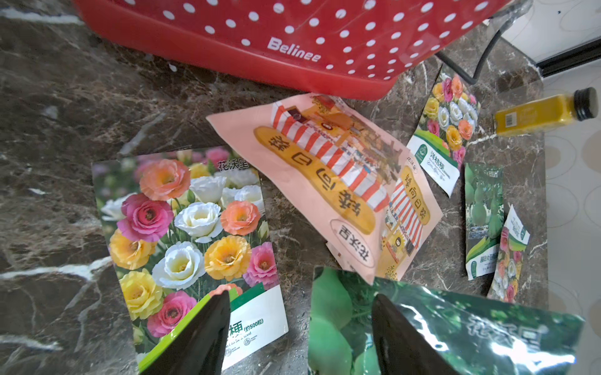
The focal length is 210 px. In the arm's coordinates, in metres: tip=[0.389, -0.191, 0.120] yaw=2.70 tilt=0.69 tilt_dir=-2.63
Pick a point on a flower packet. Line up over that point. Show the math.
Flower packet: pixel (174, 201)
Going straight down, the gripper lands at: (247, 255)
Error right in the image: about -0.059 m
Error up in the image: about 0.045 m
Image right, in the arm's axes = (cos(yaw), sin(yaw)) = (cos(2.70), sin(2.70)) = (-0.904, 0.427)
Image up, in the arm's axes = (-sin(yaw), cos(yaw)) = (-0.427, -0.904)
Move = error right * image right + error up * image up = -0.059 * (-0.904, 0.427) + 0.045 * (-0.427, -0.904) = (0.034, -0.066) m
New position = tip + move = (0.389, -0.191) + (0.034, -0.066) = (0.423, -0.257) m
Length of the move = sqrt(0.034^2 + (-0.066)^2) = 0.074 m
Lined up before moving (within 0.02 m)? 0.074 >= 0.02, so no
